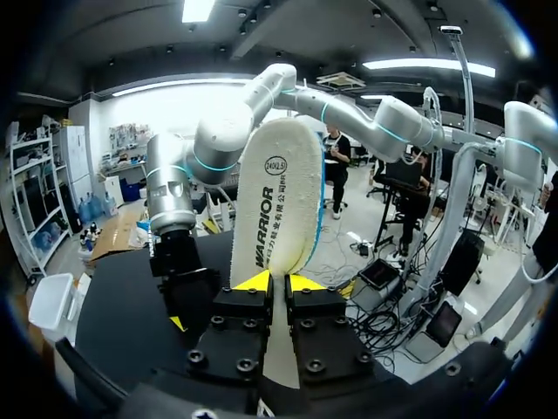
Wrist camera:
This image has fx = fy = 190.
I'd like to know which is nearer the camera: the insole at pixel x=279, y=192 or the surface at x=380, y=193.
the insole at pixel x=279, y=192
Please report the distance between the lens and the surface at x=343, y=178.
~2.40 meters
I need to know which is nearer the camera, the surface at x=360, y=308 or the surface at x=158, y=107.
the surface at x=360, y=308
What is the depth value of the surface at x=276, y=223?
~0.10 meters
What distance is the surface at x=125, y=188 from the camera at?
~2.82 meters
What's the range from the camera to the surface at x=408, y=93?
~3.36 meters
